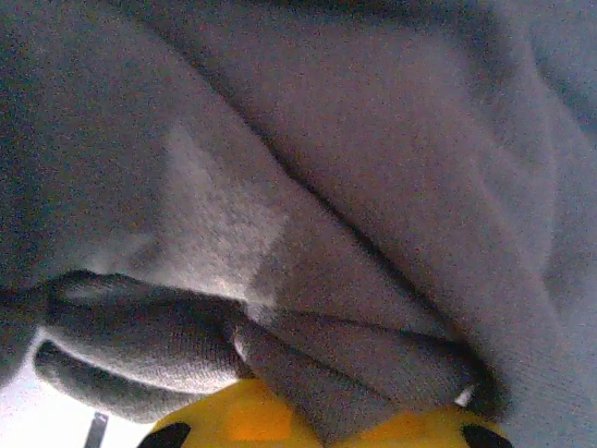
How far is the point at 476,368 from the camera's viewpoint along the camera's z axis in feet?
0.228

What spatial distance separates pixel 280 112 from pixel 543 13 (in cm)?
8.0

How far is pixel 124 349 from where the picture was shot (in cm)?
7.9

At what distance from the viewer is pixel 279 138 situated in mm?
71

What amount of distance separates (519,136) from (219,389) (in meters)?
0.078

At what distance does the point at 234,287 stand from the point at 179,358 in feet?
0.061

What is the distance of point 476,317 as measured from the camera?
6.5 centimetres

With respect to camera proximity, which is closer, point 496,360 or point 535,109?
point 496,360

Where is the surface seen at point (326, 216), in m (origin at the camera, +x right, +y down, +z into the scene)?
(0.005, -0.001, 0.070)

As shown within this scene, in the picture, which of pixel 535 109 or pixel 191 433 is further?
pixel 535 109

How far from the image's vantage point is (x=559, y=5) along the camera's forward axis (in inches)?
4.18

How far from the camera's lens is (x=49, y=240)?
2.83 inches

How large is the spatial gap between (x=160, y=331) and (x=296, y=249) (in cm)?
3.1

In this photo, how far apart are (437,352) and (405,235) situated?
0.065 feet

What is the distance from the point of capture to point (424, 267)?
66 millimetres

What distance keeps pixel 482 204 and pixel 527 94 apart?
0.033 m

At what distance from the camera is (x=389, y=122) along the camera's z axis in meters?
0.073

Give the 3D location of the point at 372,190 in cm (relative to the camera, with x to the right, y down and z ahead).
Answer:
(1.2, -0.5, 6.9)

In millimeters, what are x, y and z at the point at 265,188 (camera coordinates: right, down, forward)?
(-5, -6, 69)

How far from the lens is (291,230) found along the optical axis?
0.225 ft
